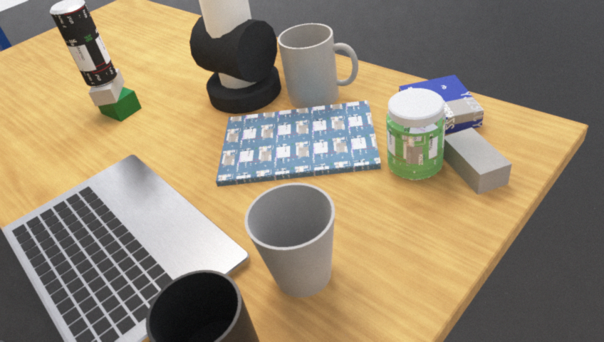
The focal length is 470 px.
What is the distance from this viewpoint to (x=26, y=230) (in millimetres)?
629

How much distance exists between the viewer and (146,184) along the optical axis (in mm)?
665

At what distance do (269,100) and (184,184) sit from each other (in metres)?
0.21

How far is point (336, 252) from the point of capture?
21.34 inches

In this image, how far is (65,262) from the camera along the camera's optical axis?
1.882 feet

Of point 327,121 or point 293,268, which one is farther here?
point 327,121

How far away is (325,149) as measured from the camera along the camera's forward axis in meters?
0.67

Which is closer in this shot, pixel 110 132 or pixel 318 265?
pixel 318 265

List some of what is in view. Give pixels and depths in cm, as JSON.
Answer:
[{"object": "jar", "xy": [415, 133], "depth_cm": 55.6}, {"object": "can", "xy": [84, 42], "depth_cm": 73.8}, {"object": "block", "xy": [122, 106], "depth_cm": 81.6}, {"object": "laptop", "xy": [104, 257], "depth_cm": 57.1}]

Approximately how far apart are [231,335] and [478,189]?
34.6 cm

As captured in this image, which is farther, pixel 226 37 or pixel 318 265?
pixel 226 37

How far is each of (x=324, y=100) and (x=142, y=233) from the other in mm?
346

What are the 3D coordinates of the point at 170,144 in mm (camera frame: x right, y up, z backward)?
(-209, 41, -751)

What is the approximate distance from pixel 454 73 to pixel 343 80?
5.656ft

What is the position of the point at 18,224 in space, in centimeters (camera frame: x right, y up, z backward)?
(-38.6, -7.2, -64.2)

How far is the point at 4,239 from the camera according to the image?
23.60 inches

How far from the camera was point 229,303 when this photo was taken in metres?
0.47

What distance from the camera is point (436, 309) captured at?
470 mm
